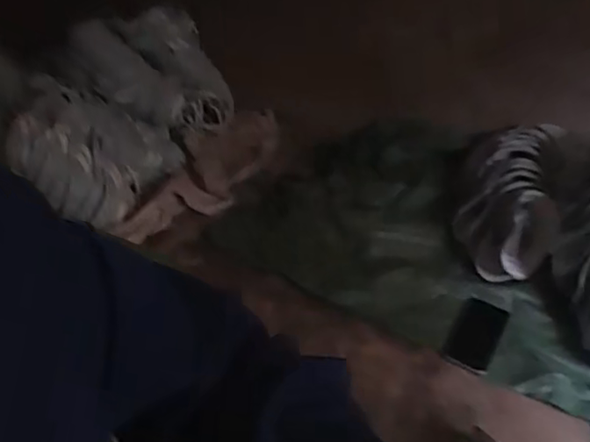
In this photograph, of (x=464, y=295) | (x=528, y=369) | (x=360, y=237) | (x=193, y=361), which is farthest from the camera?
(x=360, y=237)

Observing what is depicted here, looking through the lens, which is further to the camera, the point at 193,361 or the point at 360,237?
the point at 360,237

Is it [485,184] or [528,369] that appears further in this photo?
[485,184]

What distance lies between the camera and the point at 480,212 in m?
1.239

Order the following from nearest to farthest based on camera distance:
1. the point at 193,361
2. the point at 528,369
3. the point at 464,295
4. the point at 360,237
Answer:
the point at 193,361 → the point at 528,369 → the point at 464,295 → the point at 360,237

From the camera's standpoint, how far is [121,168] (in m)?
1.298

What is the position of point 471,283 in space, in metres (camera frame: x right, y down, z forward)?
(0.352, 0.125, 1.191)

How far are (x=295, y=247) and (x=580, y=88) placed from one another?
30.74 inches

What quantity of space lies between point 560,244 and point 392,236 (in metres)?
0.334

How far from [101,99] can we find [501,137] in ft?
3.172

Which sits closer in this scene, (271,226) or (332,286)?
(332,286)

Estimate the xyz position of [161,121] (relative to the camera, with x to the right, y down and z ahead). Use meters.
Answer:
(-0.337, -0.252, 1.509)

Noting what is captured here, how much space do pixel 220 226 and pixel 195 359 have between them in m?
0.969

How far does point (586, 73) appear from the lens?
142.2 cm

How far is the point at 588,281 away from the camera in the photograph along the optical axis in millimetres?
1075

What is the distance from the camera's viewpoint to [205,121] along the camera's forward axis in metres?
1.632

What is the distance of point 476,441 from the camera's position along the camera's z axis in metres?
0.871

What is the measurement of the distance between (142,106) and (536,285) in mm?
1004

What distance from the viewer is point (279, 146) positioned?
5.216 ft

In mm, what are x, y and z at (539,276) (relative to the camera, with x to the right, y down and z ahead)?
(479, 109, 1168)

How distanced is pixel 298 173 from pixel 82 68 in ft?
2.007

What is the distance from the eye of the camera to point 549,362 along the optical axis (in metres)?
1.044

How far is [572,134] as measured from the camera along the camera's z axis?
1.443 m
